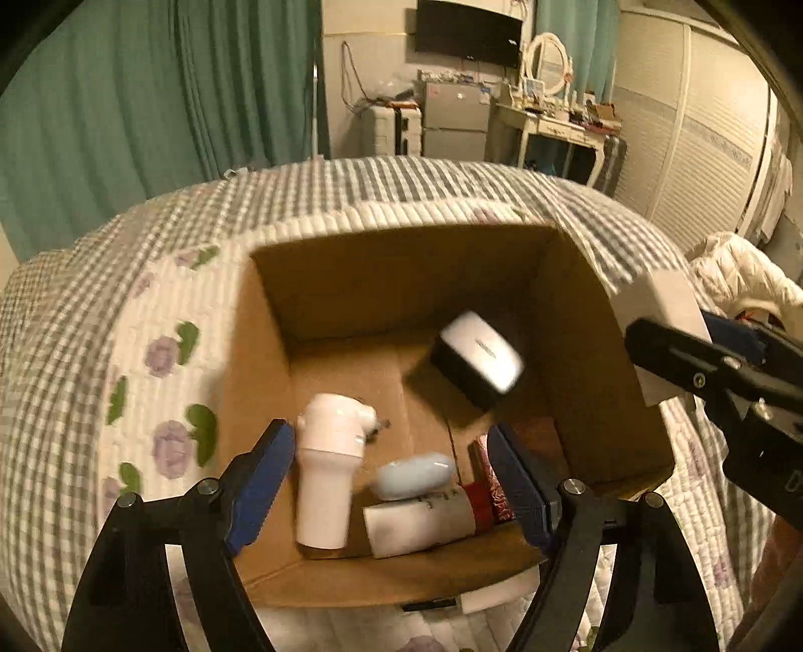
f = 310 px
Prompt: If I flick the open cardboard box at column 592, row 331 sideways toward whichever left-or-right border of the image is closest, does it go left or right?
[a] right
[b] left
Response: [a] right

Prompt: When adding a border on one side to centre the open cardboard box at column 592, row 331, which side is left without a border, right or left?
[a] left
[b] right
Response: [a] left

